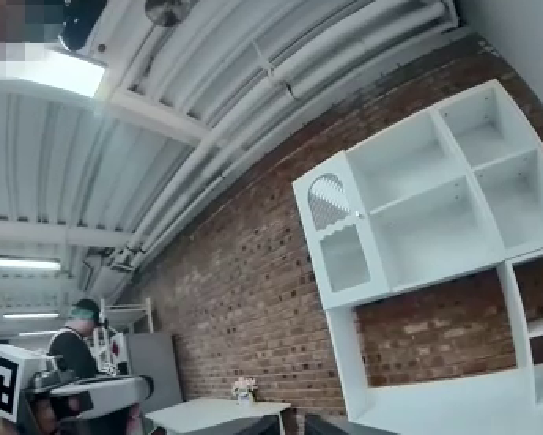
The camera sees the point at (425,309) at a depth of 3.0 ft.
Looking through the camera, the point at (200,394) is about 6.0 ft away.
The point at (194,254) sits 7.6 ft from the camera.
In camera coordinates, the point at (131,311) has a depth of 8.8 ft.
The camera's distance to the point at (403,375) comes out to 2.8 ft.
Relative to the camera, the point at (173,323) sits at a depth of 7.7 ft.
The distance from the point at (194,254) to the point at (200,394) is 4.6 ft.
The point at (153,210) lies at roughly 7.0 ft from the camera.
